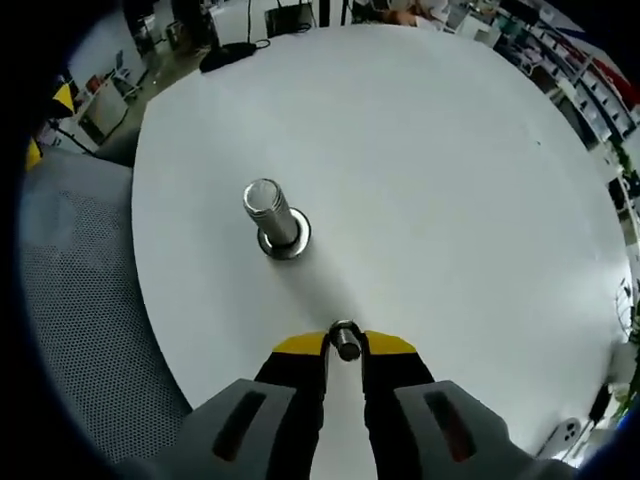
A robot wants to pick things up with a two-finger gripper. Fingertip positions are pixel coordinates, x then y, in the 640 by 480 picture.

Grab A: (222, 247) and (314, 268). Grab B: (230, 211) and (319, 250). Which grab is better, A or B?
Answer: B

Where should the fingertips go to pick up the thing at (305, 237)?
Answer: [[234, 212], [324, 230]]

